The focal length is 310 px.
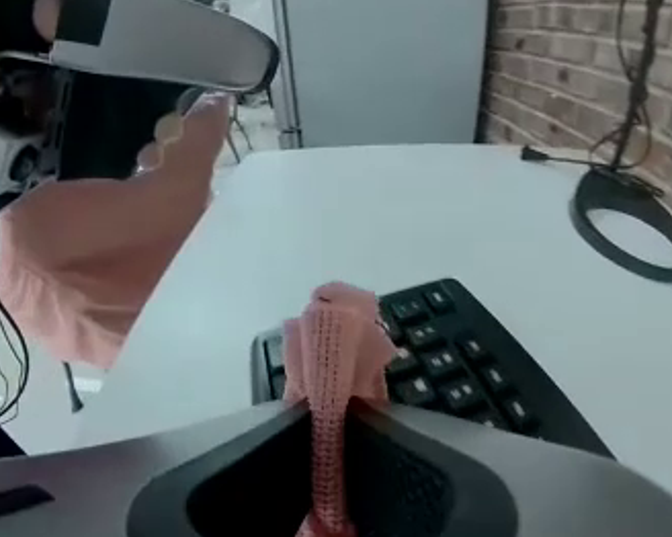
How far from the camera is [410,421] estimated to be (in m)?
0.087

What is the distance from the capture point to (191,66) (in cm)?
8.9

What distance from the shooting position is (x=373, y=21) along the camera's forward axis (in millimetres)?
587

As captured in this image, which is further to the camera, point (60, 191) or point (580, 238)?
point (60, 191)

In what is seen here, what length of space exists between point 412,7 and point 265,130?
99.08 inches

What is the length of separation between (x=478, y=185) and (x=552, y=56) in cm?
44.7

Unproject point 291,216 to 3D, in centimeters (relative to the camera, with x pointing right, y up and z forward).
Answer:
(-4.5, 5.3, 31.0)

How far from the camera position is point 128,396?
0.552 feet

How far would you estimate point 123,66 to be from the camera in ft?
0.265

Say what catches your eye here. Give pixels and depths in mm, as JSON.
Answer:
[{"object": "pink cloth", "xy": [343, 345], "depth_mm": 102}]

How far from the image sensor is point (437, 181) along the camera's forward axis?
352 millimetres

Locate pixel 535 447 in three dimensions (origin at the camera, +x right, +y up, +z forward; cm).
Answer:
(5.0, -4.7, 6.6)

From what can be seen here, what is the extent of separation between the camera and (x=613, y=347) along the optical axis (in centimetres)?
16.3

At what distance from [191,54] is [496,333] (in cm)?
19.6

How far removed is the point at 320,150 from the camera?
0.458 meters

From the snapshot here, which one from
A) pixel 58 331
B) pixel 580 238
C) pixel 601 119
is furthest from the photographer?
pixel 58 331

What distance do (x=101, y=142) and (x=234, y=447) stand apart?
14.8 cm

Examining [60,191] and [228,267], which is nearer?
[228,267]
